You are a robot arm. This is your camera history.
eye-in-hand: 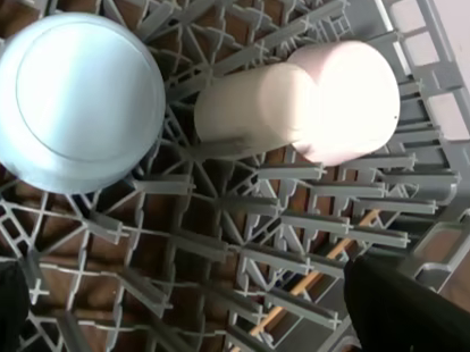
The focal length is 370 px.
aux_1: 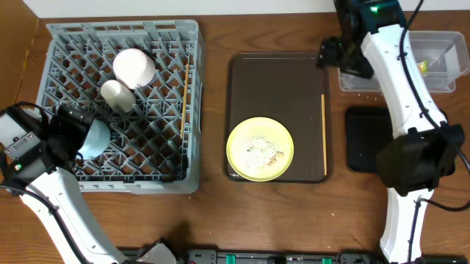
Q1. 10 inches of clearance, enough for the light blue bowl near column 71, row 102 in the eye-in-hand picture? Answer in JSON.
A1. {"result": true}

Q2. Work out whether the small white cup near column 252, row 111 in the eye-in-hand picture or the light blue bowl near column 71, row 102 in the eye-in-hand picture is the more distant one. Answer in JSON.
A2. {"result": "small white cup"}

